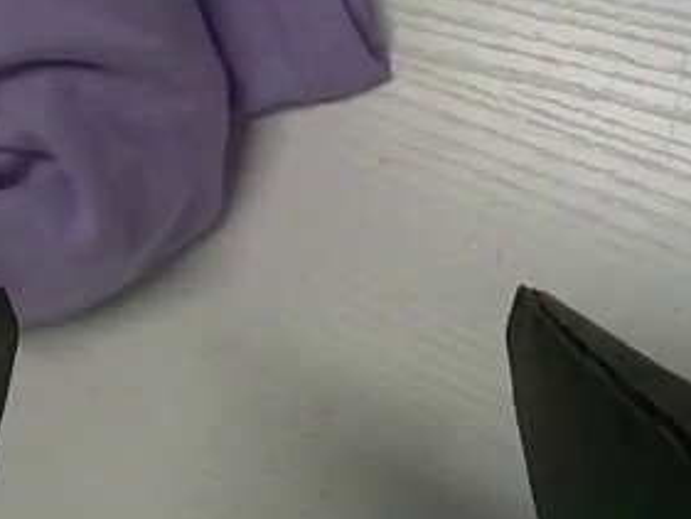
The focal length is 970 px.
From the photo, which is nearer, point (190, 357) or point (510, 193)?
point (510, 193)

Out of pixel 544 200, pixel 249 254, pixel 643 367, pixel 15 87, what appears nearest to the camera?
pixel 643 367

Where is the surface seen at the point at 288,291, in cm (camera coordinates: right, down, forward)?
(-1.5, 0.8, 25.9)

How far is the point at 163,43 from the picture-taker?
0.727ft

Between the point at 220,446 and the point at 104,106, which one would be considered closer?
the point at 104,106

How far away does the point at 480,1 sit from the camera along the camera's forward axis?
0.240 metres

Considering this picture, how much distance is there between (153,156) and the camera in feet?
0.756

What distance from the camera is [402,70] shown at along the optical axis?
0.247 m

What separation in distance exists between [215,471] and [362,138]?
0.326ft

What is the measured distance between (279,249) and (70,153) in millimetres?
65

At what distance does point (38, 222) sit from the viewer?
22.5 cm

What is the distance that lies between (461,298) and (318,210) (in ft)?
0.146

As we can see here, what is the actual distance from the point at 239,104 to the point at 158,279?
5.6 cm

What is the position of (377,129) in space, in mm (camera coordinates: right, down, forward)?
(8, -34, 250)

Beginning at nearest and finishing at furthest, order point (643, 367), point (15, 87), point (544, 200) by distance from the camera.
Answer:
1. point (643, 367)
2. point (15, 87)
3. point (544, 200)

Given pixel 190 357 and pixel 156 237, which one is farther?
pixel 190 357

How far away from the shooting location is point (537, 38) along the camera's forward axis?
0.772 ft

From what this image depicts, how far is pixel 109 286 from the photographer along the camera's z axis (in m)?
0.248

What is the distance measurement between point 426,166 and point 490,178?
1.7 centimetres

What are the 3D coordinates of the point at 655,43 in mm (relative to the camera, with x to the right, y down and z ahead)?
(72, -51, 226)

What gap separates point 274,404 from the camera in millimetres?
260

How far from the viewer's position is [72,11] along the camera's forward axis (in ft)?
0.687
